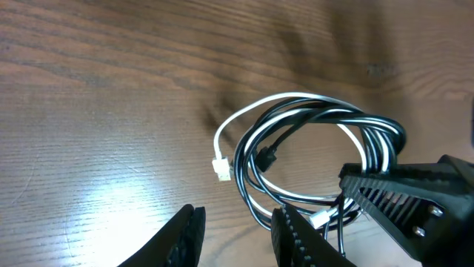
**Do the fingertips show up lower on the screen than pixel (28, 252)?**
No.

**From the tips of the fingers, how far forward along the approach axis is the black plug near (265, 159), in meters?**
0.100 meters ahead.

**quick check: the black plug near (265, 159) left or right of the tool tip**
Going by the photo, right.

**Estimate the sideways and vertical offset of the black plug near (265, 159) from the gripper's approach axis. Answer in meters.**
It's 0.023 meters right and 0.035 meters down.

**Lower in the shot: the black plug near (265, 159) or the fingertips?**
In the shot, the fingertips appear lower than the black plug near (265, 159).

